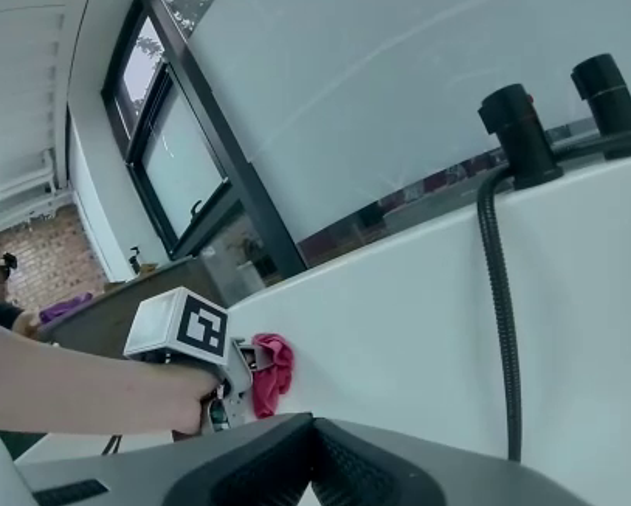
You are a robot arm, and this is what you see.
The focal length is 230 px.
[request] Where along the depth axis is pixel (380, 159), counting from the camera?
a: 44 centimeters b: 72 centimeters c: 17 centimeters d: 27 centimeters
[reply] b: 72 centimeters
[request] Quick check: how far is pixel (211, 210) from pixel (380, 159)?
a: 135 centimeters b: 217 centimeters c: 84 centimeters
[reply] c: 84 centimeters
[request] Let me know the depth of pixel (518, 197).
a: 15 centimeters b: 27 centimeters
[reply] a: 15 centimeters
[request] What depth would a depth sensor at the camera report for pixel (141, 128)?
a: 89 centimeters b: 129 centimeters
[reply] b: 129 centimeters
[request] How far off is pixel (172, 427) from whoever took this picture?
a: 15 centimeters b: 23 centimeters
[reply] a: 15 centimeters
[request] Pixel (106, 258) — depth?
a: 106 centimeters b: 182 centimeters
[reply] b: 182 centimeters
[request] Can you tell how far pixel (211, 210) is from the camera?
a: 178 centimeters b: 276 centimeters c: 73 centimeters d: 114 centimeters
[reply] d: 114 centimeters
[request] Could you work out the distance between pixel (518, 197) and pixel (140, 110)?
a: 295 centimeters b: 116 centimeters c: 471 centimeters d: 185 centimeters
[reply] d: 185 centimeters
